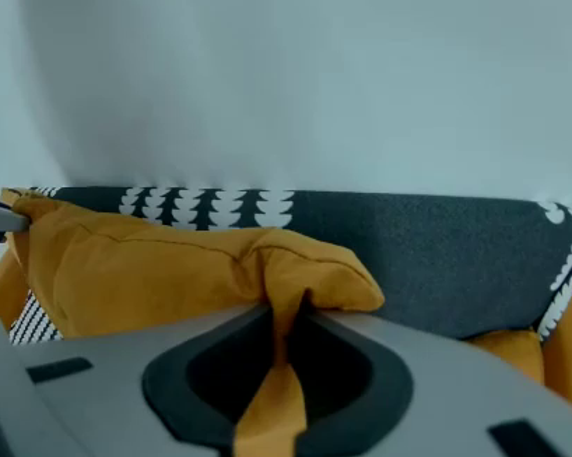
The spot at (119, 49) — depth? Approximately 152 millimetres.
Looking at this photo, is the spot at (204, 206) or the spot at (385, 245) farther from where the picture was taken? The spot at (204, 206).
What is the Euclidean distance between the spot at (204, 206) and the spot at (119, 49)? Approximately 230 millimetres.
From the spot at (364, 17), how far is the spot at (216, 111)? Approximately 176 millimetres.
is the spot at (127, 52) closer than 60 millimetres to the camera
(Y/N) N.
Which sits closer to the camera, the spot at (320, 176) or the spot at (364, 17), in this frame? The spot at (364, 17).
